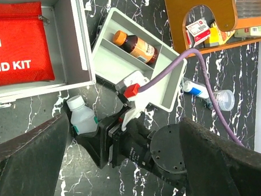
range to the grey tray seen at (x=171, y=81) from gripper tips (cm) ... 43
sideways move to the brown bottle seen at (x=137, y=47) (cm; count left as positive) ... -3
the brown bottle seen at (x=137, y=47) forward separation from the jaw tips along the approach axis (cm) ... 29
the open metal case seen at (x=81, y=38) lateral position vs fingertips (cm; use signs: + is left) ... +6
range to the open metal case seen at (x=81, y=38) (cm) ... 33
